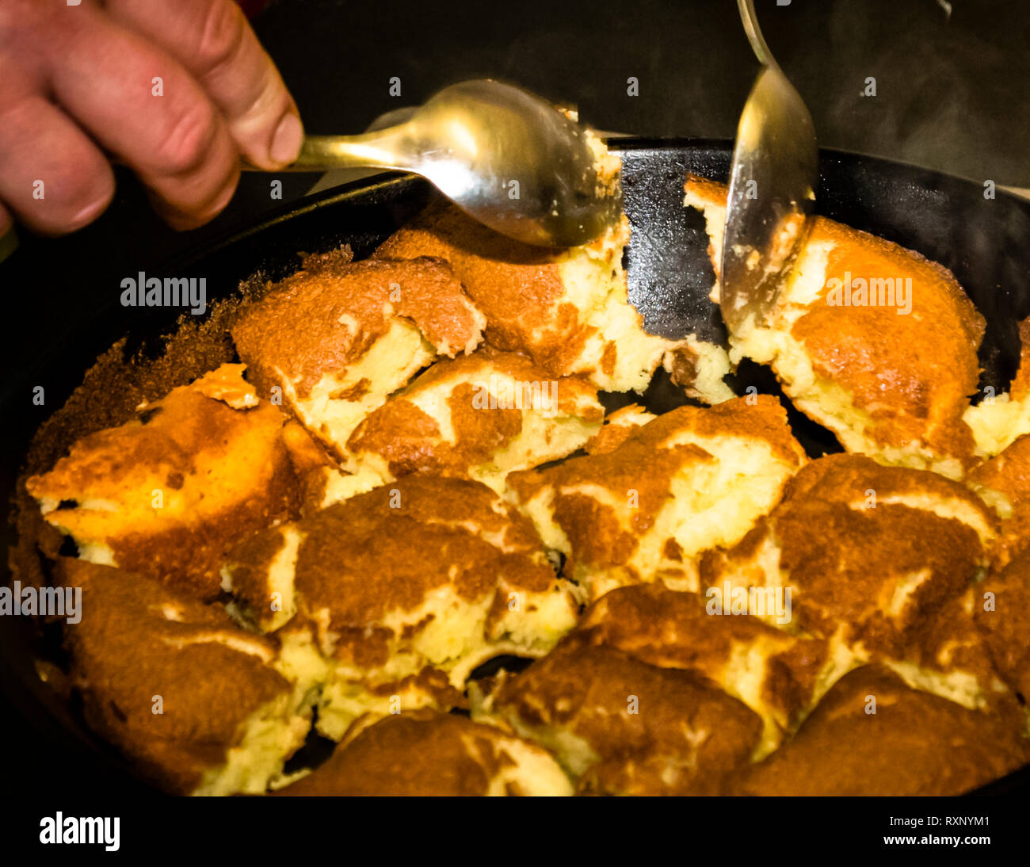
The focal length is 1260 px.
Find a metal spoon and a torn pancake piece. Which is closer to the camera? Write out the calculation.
Metal spoon: at (490, 162), depth ≈ 32.2 cm
Torn pancake piece: at (402, 592), depth ≈ 28.3 cm
Compare the depths: 28.3 < 32.2
Closer: torn pancake piece
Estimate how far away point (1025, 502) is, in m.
0.30
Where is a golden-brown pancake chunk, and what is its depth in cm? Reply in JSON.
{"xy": [551, 302], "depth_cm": 34.4}
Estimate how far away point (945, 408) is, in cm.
31.9
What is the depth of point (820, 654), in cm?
27.7
